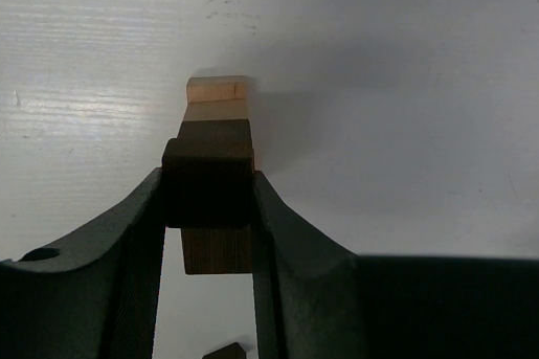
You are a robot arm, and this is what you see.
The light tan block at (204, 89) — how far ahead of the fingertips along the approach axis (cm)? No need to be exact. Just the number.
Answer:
6
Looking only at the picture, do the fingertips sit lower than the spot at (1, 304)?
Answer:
no
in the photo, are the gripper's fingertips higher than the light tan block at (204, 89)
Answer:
no
